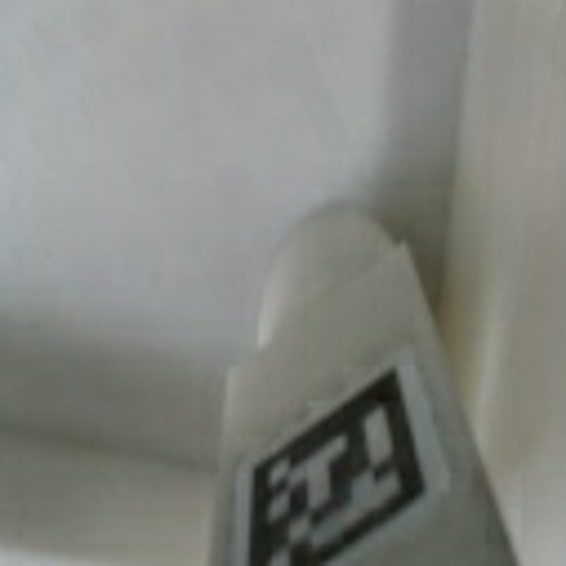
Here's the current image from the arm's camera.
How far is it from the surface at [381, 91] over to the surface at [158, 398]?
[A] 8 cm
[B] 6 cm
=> [B]
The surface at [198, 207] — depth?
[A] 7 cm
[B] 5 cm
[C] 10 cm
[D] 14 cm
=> [D]
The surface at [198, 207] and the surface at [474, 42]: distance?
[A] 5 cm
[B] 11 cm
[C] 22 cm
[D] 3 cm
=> [A]
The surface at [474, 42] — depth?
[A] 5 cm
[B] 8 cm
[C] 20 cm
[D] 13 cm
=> [D]
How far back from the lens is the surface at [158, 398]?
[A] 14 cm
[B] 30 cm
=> [A]
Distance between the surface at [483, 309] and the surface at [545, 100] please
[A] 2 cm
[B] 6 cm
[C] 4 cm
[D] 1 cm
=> [A]
